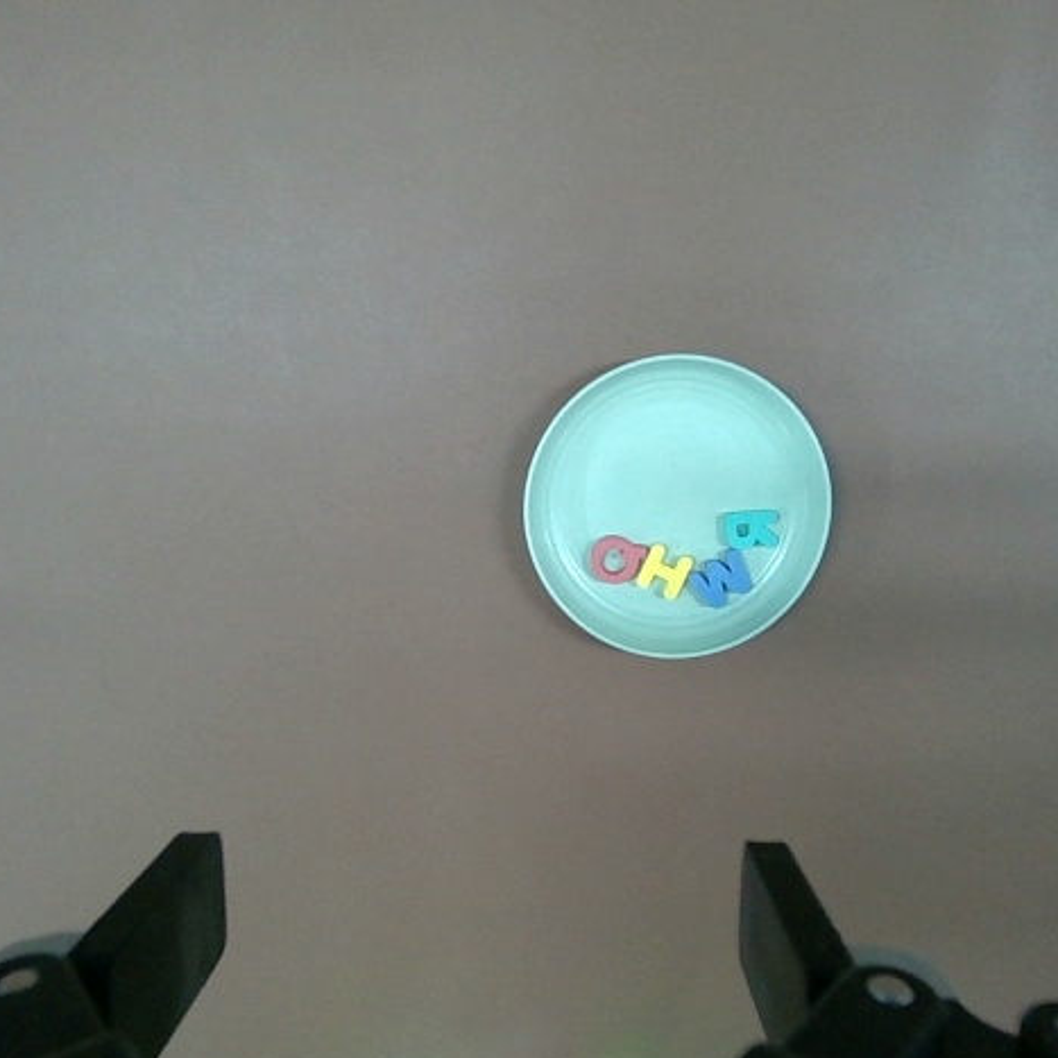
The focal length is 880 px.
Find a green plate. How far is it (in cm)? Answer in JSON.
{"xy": [676, 442], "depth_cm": 58.4}
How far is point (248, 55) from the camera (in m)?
0.54
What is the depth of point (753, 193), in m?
0.56
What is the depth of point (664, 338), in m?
0.57
